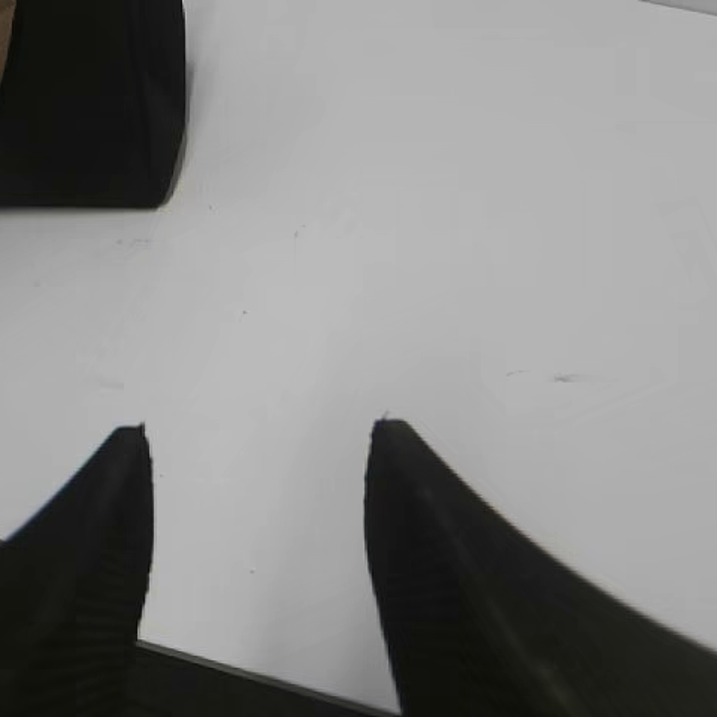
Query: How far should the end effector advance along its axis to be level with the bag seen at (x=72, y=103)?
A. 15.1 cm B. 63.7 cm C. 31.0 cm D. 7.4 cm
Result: C.
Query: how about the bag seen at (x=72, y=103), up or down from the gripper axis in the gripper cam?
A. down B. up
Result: B.
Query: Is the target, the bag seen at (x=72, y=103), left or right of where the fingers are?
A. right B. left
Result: B.
